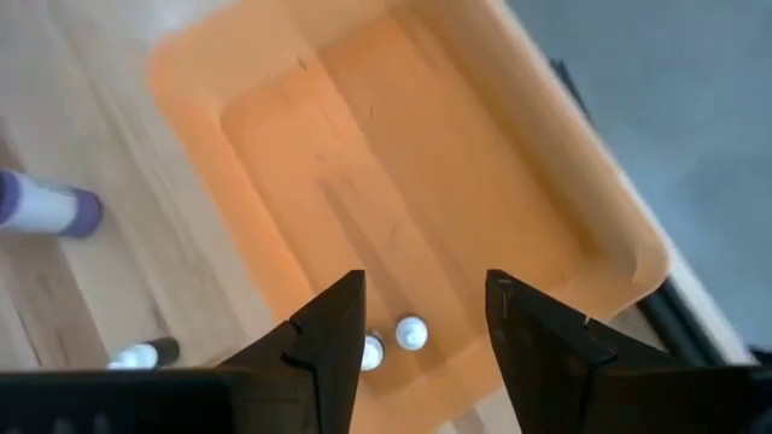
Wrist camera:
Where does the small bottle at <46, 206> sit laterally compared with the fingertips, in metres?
0.216 metres to the left

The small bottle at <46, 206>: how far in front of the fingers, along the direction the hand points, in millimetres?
122 millimetres

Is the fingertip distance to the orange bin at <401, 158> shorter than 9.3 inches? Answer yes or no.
Yes

